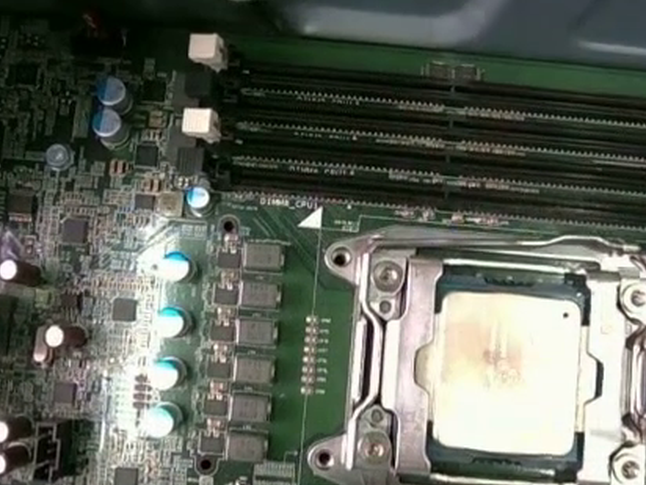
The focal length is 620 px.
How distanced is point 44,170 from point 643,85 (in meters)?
0.173

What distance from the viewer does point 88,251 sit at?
0.566ft

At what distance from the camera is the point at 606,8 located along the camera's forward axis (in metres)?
0.160

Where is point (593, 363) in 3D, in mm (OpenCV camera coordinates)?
(73, 33, 166)

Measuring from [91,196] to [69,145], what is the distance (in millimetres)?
16

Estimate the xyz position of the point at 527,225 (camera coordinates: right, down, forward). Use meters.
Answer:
(0.058, -0.005, 0.176)

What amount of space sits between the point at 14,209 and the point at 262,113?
0.074m

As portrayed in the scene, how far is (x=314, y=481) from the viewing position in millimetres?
165

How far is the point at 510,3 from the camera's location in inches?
6.40

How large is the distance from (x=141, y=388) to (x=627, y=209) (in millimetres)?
145

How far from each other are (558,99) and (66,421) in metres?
0.164

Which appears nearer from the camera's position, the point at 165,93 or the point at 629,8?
the point at 629,8

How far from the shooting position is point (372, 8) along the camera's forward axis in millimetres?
176

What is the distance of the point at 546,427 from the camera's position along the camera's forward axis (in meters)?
0.162

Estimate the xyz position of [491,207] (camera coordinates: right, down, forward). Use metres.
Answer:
(0.047, -0.009, 0.176)

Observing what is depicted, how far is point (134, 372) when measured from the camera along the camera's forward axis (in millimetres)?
168

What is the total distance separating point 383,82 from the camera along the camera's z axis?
7.06 inches

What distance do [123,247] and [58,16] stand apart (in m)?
0.070

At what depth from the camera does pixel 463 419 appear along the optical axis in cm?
16.2
